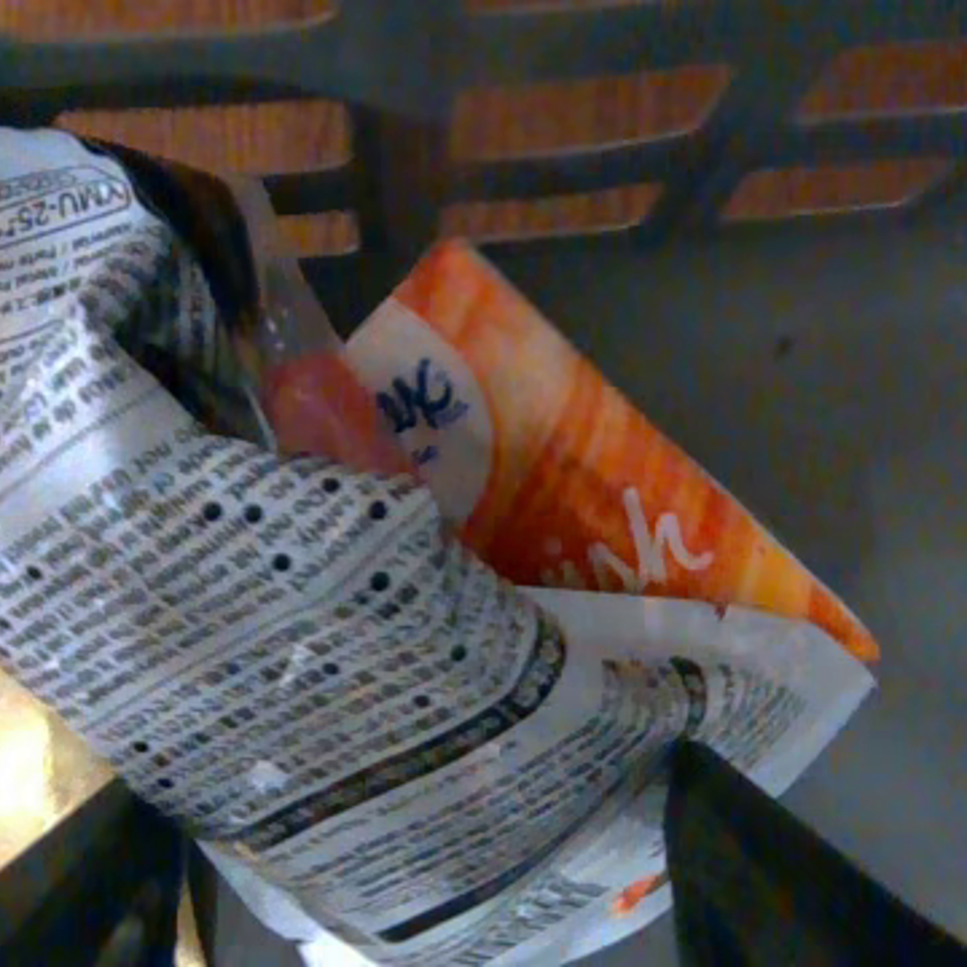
lateral correction for the small orange packet near (x=581, y=500):
right by 0.018 metres
remaining stroke from the fingertips to the small orange packet near (x=581, y=500):
0.019 metres
